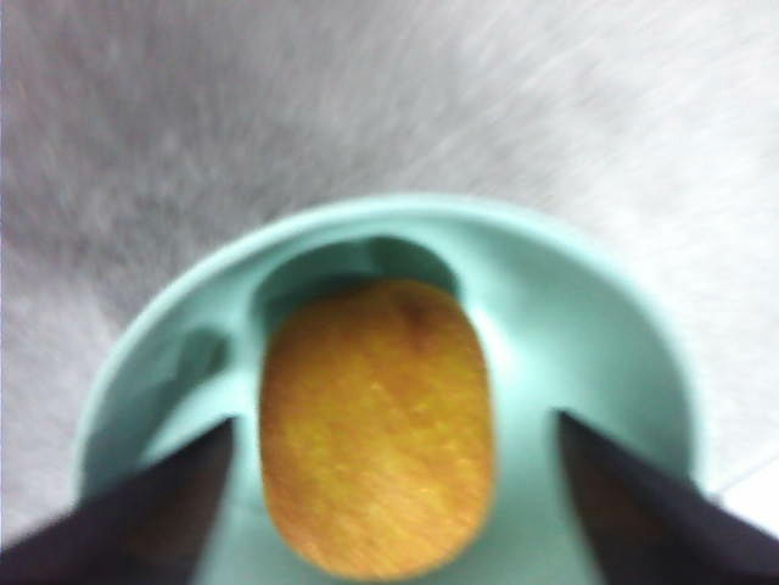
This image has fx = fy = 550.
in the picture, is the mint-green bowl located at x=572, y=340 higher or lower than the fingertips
Higher.
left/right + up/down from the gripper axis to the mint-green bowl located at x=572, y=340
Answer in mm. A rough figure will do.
Right: 48mm, then up: 4mm.
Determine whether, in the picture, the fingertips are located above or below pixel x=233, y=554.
Above.
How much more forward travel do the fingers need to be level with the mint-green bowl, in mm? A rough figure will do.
36mm.
